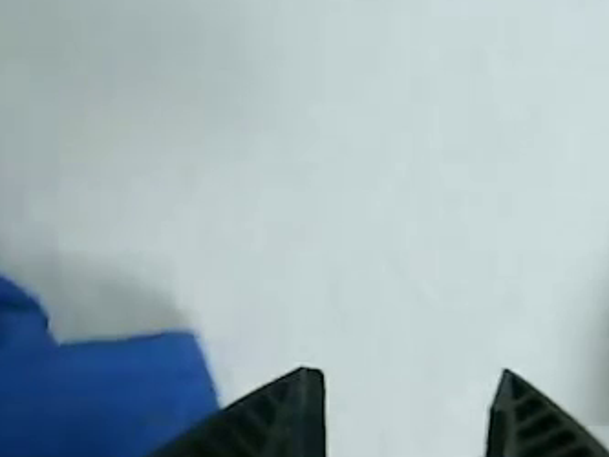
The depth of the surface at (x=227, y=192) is 0.23 m.
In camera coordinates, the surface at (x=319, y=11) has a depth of 0.23 m.
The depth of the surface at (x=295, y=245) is 0.23 m.
